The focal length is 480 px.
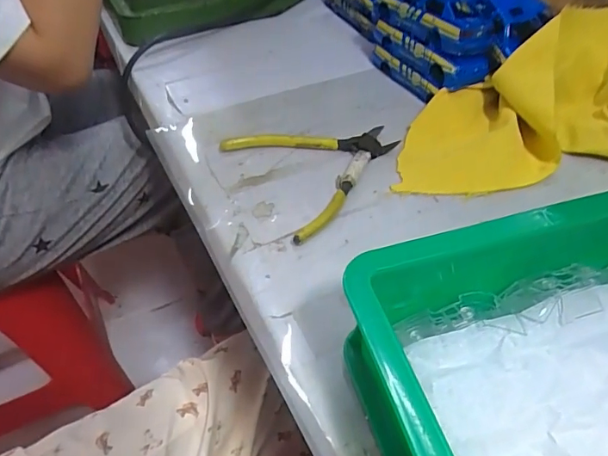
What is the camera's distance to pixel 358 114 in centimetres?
49.1

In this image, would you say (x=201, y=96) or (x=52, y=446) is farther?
(x=201, y=96)

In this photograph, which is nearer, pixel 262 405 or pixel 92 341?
pixel 262 405

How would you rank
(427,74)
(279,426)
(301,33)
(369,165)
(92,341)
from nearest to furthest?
(369,165)
(427,74)
(279,426)
(301,33)
(92,341)

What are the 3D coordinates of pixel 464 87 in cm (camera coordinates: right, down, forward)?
(15.8, -13.8, 47.6)

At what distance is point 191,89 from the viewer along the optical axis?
0.515 metres

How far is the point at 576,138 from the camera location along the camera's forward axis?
44.3 cm

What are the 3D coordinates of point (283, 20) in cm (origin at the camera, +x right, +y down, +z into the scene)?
(-2.7, -27.8, 64.7)

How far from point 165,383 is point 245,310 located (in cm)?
22.5

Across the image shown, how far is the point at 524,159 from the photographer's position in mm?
428

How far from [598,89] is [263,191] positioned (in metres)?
0.335

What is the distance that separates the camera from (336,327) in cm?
31.7

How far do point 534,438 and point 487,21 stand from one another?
0.387m

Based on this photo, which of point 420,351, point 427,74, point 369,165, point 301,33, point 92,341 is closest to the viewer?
point 420,351

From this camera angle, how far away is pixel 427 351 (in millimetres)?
257

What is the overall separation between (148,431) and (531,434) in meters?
0.353

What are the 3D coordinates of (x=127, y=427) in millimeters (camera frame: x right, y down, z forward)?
(-164, 186, 453)

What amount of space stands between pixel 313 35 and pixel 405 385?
517 millimetres

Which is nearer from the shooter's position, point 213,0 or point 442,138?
point 442,138

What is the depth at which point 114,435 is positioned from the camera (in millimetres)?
443

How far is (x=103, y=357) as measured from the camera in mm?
875

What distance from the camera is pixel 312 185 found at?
15.91 inches

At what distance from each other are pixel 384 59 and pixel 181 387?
0.410m
